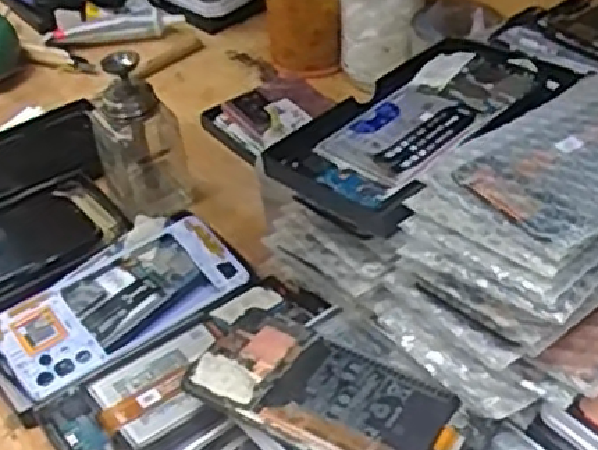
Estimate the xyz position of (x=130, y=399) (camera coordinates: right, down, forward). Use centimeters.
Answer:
(-9.6, 9.9, 48.6)

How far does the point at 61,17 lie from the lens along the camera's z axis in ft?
2.75

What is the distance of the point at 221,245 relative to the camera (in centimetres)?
57.8

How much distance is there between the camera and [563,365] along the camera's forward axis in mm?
405

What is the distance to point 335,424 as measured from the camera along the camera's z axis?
1.422 ft

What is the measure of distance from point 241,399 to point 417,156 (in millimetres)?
165

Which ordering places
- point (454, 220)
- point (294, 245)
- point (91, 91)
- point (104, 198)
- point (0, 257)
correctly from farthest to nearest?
point (91, 91)
point (104, 198)
point (0, 257)
point (294, 245)
point (454, 220)

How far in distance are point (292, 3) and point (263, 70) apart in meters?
0.08

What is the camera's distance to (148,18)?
2.758 feet

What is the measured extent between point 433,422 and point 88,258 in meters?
0.27

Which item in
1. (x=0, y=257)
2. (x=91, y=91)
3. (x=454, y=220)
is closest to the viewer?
(x=454, y=220)

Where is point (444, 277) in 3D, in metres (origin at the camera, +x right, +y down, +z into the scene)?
(0.073, 0.027, 0.424)

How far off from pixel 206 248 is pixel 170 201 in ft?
0.25

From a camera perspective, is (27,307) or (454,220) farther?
(27,307)

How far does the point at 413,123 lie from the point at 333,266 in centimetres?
9.8

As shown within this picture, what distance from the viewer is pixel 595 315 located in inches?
16.78

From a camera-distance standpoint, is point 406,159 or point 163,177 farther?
point 163,177

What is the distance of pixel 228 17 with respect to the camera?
0.85 meters

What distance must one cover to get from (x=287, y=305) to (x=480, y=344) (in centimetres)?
16.0

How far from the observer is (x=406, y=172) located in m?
0.47

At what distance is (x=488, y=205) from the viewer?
406 mm

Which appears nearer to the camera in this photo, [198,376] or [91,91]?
[198,376]

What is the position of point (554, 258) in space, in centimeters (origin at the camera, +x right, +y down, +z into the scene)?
(11.5, 1.5, 38.0)
